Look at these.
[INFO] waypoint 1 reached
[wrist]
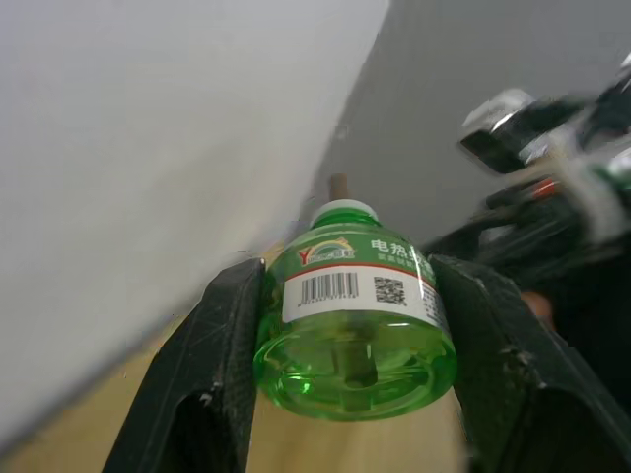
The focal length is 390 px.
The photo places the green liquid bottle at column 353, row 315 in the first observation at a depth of 71 mm.
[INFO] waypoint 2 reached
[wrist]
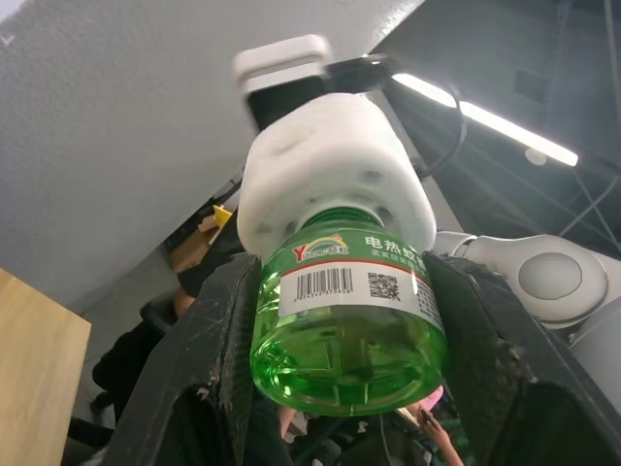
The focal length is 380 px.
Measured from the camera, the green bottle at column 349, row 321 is 69 mm away.
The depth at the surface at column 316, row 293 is 71 mm.
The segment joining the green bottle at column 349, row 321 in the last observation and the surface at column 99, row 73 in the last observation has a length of 607 mm.
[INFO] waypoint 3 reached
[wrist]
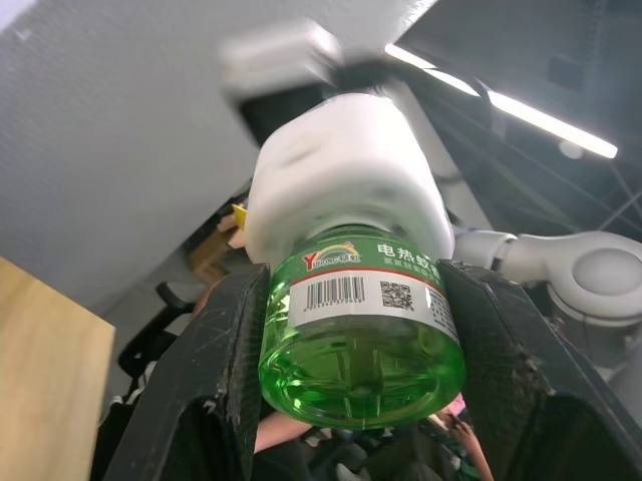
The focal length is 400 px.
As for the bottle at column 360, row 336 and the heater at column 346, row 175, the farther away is the heater.
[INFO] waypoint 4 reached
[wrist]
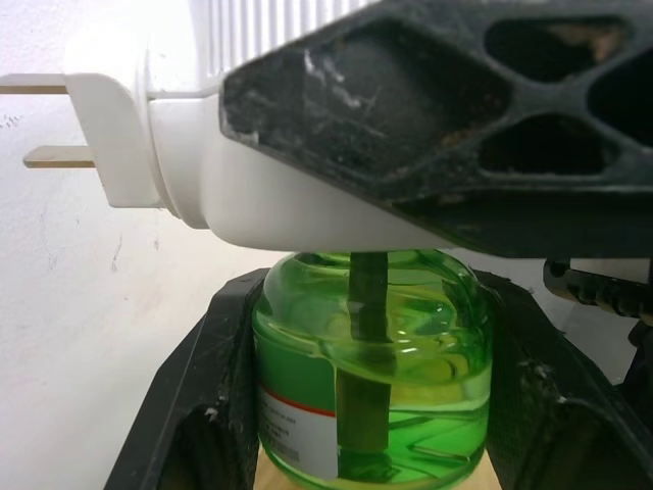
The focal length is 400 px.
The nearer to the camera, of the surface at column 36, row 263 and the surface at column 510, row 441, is the surface at column 510, row 441.
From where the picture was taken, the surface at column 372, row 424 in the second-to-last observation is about 87 mm away.
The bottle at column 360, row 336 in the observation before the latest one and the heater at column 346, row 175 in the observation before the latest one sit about 41 mm from each other.
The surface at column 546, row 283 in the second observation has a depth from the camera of 266 mm.
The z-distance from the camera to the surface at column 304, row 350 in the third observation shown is 73 mm.
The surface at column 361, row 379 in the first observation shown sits 81 mm from the camera.
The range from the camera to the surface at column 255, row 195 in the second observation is 109 mm.
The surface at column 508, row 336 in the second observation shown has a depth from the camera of 62 mm.
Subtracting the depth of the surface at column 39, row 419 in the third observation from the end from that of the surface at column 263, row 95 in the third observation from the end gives -147 mm.
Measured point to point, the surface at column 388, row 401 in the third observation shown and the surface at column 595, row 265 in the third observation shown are 258 mm apart.
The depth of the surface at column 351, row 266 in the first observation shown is 75 mm.
